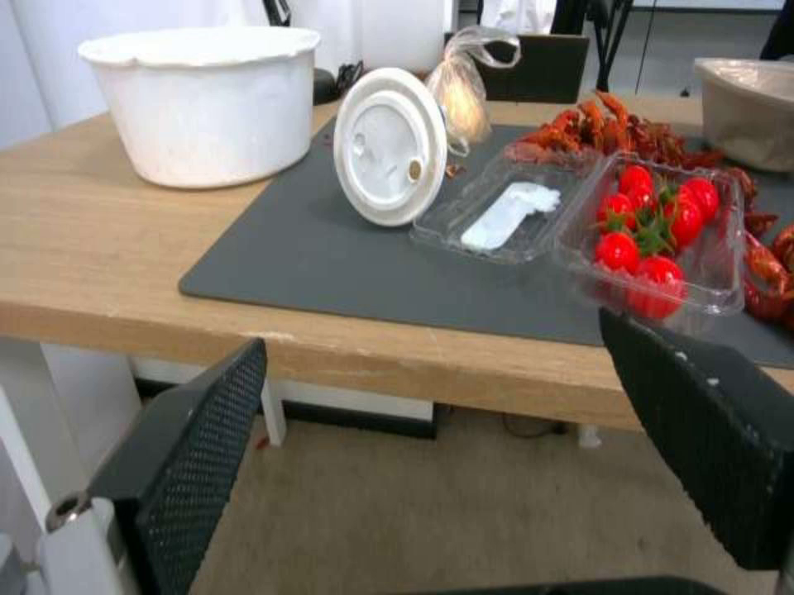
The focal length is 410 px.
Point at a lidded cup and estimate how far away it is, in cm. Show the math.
Pixel: (389, 149)
Opposite edges: (332, 147), (447, 147)
Size in pixels = 447 − 332 = 115 px
True size ≈ 8.9 cm
Distance from the camera = focal length × true size ÷ size in pixels = 410 × 8.9 ÷ 115 = 31.7 cm
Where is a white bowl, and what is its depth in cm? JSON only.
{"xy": [208, 98], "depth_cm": 34.7}
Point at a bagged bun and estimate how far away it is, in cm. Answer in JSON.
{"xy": [458, 92], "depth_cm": 47.8}
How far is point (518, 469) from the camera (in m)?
1.14
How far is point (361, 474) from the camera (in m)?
1.12
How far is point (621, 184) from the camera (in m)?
0.36
